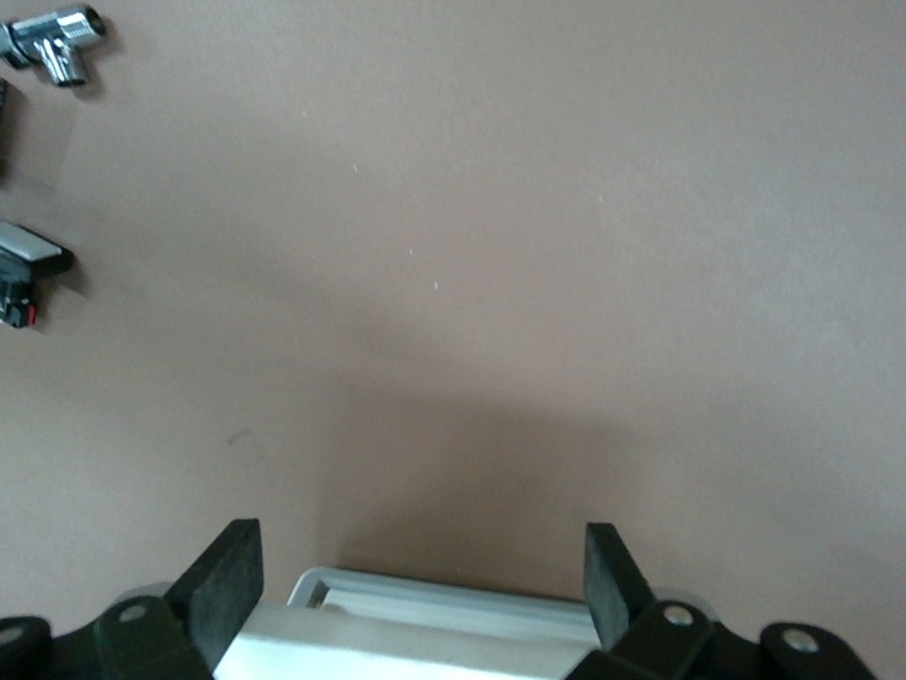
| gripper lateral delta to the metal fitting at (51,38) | left 22.0cm |
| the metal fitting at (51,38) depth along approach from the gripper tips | 16.4cm |
